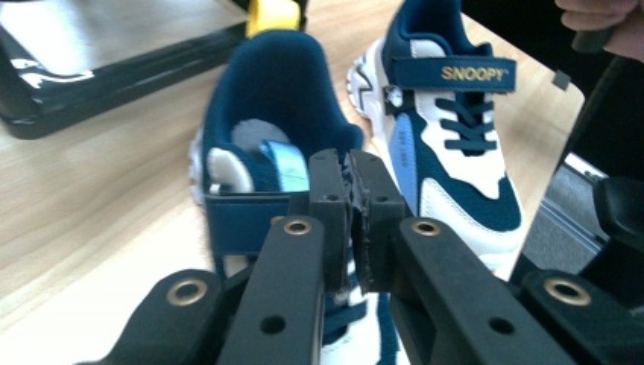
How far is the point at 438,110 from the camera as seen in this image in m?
0.216

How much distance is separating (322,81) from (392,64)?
0.308 feet

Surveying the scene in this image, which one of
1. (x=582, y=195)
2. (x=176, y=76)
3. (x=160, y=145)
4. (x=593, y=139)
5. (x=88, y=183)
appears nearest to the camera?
(x=88, y=183)

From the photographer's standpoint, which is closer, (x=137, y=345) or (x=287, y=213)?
(x=137, y=345)

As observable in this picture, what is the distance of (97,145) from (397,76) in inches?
7.98

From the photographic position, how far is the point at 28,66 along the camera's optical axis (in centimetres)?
21.9

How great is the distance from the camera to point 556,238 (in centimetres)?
125.0

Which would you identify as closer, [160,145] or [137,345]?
[137,345]

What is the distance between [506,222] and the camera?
19.8 centimetres

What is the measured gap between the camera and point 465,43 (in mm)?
254

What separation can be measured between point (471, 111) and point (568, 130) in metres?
0.251

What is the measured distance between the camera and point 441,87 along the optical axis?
0.208m

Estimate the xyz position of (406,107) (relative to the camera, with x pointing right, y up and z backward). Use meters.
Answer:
(0.058, 0.052, -0.226)

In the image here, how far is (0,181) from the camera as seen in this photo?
0.597ft

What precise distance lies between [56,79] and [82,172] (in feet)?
0.234

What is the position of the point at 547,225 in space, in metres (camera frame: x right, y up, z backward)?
(0.882, -0.168, -1.278)

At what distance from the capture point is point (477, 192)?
8.06 inches
